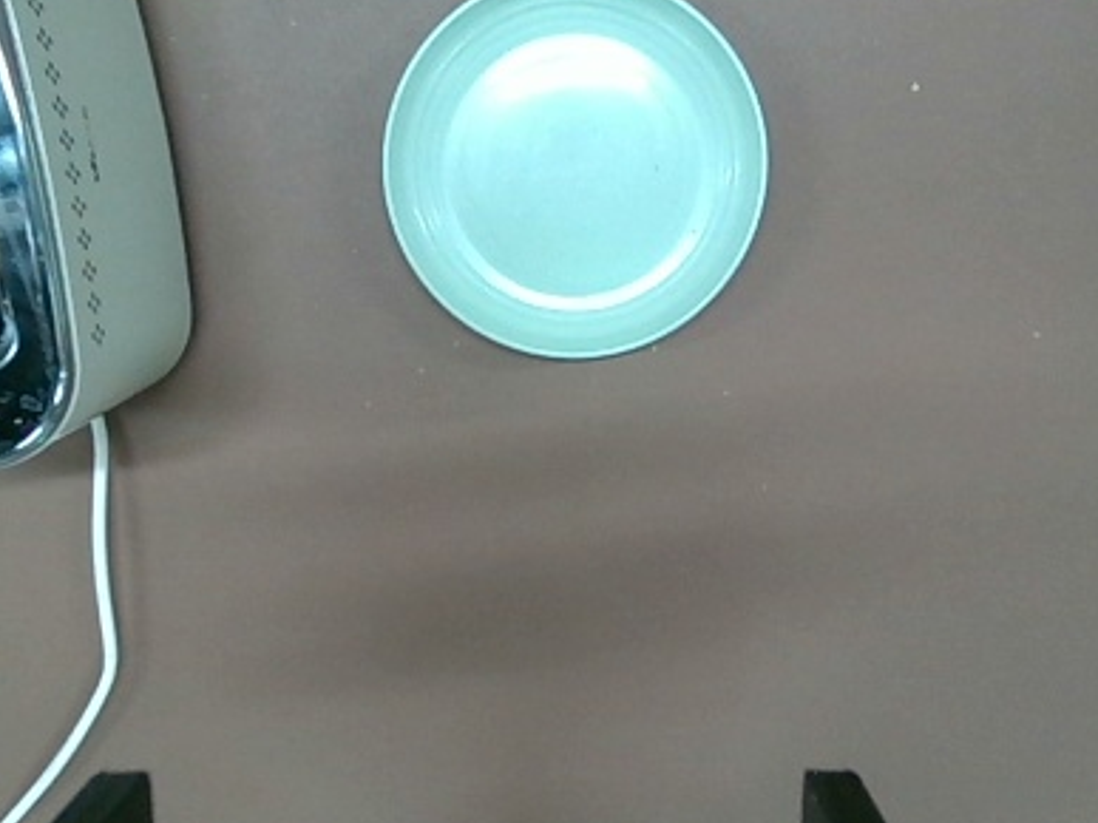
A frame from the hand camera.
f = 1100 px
the mint-green plate - width: 198 mm
camera range to the mint-green plate: 581 mm
